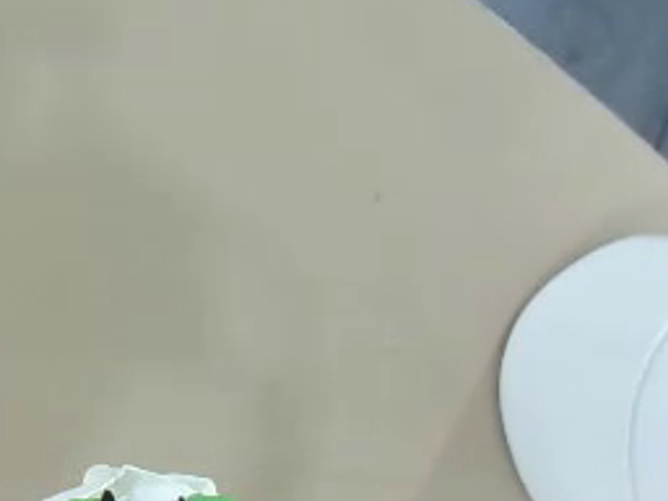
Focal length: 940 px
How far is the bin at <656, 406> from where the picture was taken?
0.311 m.
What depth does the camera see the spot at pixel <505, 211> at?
0.402 m.
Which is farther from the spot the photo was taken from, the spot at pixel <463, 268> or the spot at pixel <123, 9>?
The spot at pixel <463, 268>.
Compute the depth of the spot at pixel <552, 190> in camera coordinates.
0.411 m.
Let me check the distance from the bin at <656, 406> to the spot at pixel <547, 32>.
1.233 m.
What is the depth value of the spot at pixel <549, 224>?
0.412 m.
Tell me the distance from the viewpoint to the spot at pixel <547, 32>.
1.456 m.
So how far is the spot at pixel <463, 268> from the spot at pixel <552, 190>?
0.056 m.
